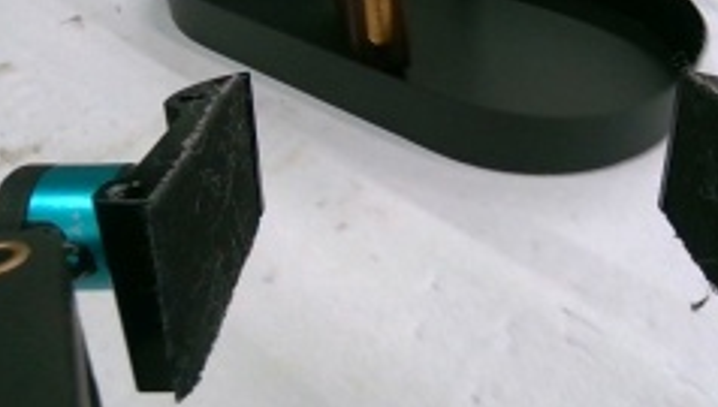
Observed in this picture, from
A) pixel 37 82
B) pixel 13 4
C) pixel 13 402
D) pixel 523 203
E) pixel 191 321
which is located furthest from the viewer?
pixel 13 4

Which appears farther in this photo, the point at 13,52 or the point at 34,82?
the point at 13,52

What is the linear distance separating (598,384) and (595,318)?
0.023 m

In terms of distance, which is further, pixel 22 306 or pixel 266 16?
pixel 266 16

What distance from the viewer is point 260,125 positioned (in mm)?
289

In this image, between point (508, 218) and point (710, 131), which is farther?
point (508, 218)

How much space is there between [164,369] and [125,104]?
9.90 inches

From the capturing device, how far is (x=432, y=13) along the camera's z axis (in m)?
0.347

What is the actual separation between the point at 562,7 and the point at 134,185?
31.8 centimetres

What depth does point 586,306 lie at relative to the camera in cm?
21.1

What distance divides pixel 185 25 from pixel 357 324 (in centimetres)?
20.0

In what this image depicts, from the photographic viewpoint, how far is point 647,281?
0.707 ft

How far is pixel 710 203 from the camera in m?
0.095

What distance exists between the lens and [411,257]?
23.1 centimetres

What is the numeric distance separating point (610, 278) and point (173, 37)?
25.0 centimetres

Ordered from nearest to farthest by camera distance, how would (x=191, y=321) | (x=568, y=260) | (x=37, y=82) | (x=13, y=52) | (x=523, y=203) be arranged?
(x=191, y=321) → (x=568, y=260) → (x=523, y=203) → (x=37, y=82) → (x=13, y=52)

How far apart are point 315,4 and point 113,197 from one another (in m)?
0.309

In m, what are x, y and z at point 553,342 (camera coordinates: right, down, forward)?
(0.061, 0.043, 0.203)

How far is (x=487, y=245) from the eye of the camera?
0.232 meters

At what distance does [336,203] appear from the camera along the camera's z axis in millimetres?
251

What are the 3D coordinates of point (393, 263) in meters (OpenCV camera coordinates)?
(0.012, 0.021, 0.229)

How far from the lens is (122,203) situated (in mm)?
72

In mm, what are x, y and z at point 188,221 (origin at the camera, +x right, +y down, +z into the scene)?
(-20, 2, 82)
